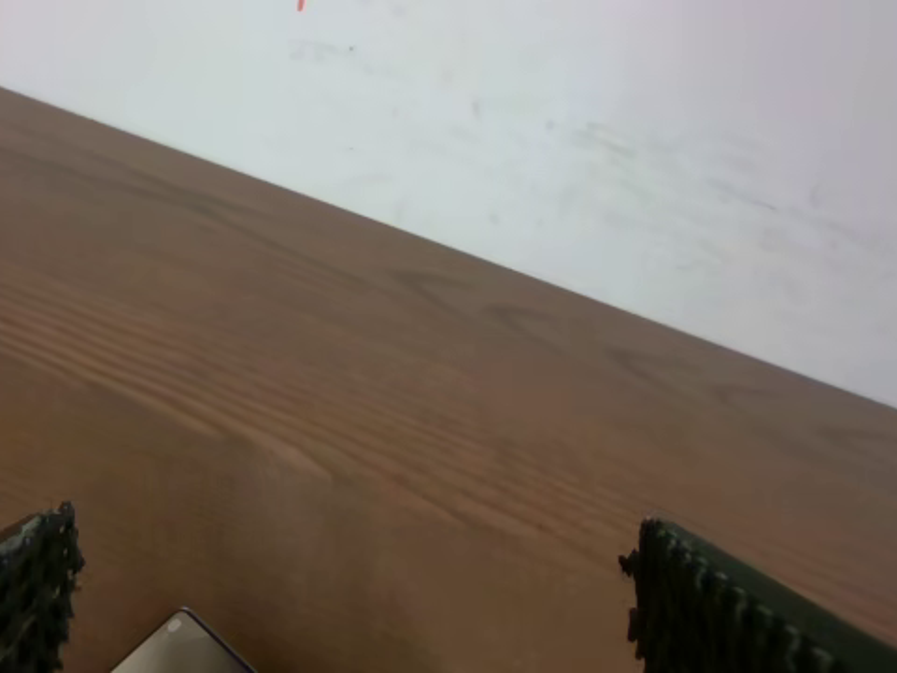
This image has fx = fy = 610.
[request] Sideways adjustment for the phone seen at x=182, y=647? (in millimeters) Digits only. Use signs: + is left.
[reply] +68
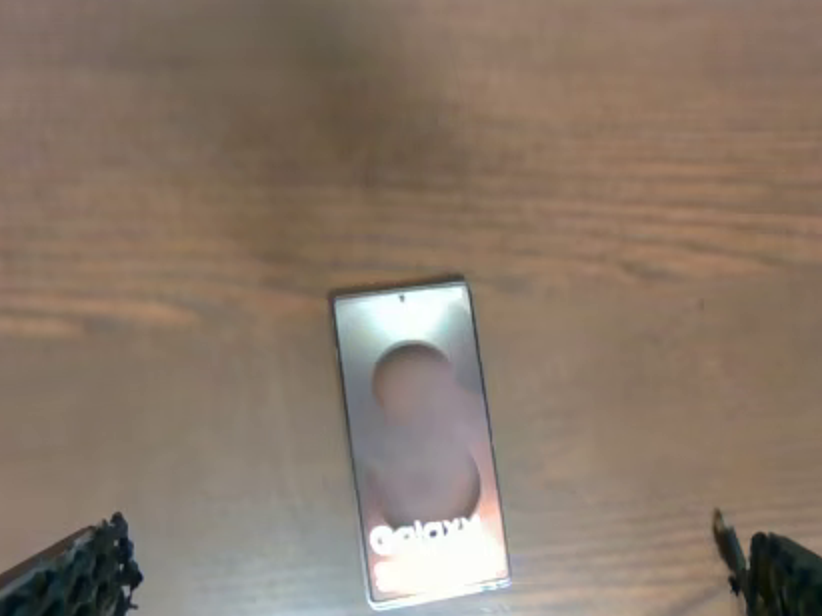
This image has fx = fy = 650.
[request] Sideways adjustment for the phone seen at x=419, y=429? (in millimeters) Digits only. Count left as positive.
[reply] +18
